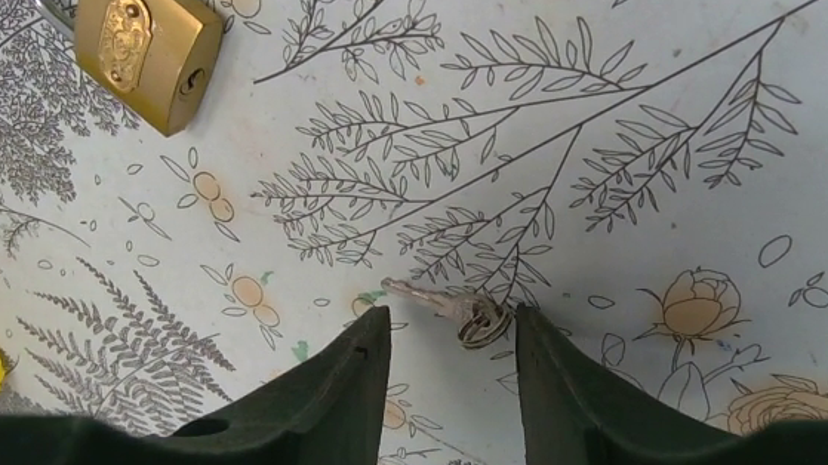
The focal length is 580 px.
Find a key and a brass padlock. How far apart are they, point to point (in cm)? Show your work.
Key: pixel (482, 319), depth ≈ 15.4 cm
Brass padlock: pixel (142, 34), depth ≈ 13.6 cm
Difference across the image ≈ 10.7 cm
Depth difference = 15.4 - 13.6 = 1.8 cm
Distance = sqrt(difference across the image^2 + depth difference^2) = sqrt(10.7^2 + 1.8^2) = 10.9 cm
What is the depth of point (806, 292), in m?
0.121
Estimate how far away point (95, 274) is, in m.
0.214
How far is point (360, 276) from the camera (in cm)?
16.5
